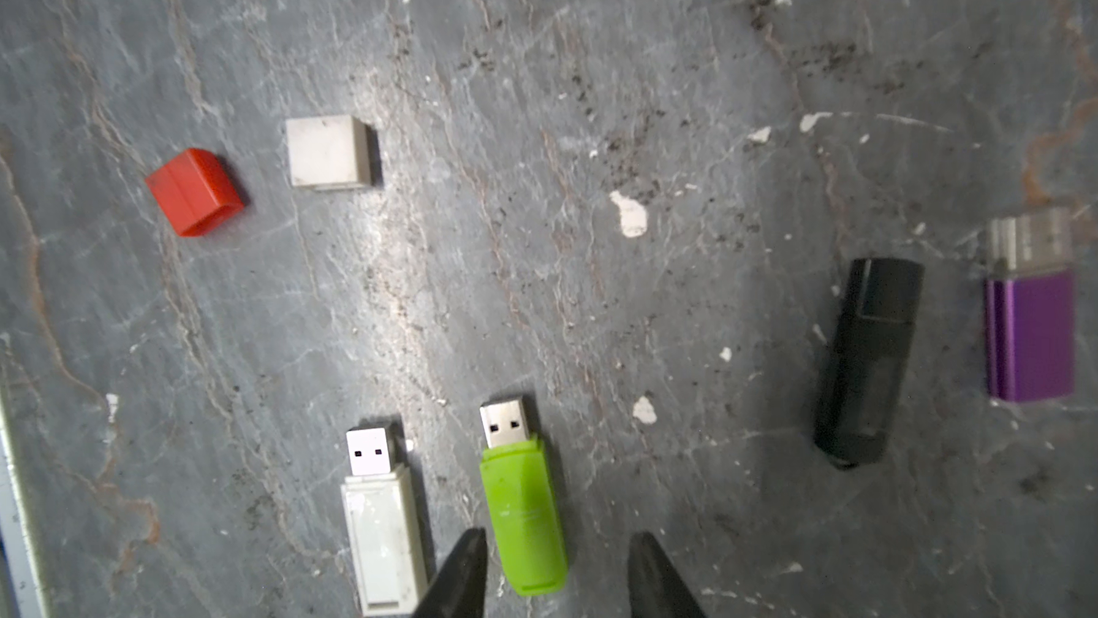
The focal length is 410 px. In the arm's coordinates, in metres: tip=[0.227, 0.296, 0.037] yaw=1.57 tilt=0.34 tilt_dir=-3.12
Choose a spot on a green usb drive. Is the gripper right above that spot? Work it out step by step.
Green usb drive: pixel (518, 507)
Going straight down, the gripper lands at: (568, 481)
Gap right in the picture ~ -0.014 m
Gap up in the picture ~ -0.003 m
Picture right, in the arm's axes = (cos(yaw), sin(yaw)) = (cos(1.57), sin(1.57)) = (0.001, 1.000)
Picture up, in the arm's axes = (-sin(yaw), cos(yaw)) = (-1.000, 0.001)
Move = gap right * picture right + gap up * picture up = -0.014 * (0.001, 1.000) + (-0.003) * (-1.000, 0.001) = (0.003, -0.014) m
Target = tip + move = (0.227, 0.296) + (0.003, -0.014) = (0.230, 0.282) m
Distance to move = sqrt(0.003**2 + (-0.014)**2) = 0.014 m
Lined up (within 0.02 m)? 0.014 < 0.02, so yes
